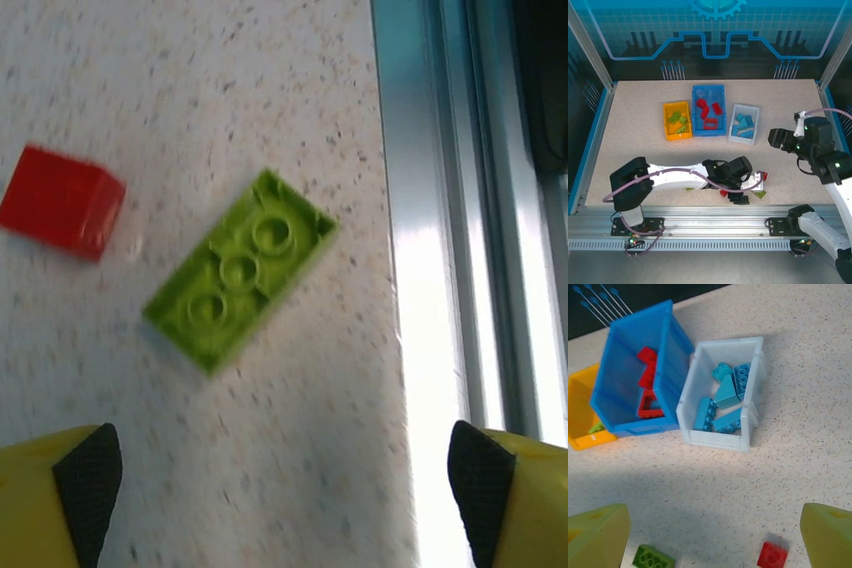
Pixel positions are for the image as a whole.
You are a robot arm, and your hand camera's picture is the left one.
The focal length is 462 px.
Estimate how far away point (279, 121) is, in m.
0.18
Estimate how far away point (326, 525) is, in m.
0.15
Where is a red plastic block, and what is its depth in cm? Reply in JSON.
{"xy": [61, 201], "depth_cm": 15.7}
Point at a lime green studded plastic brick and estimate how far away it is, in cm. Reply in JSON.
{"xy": [240, 279], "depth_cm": 15.1}
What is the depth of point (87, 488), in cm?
7.9
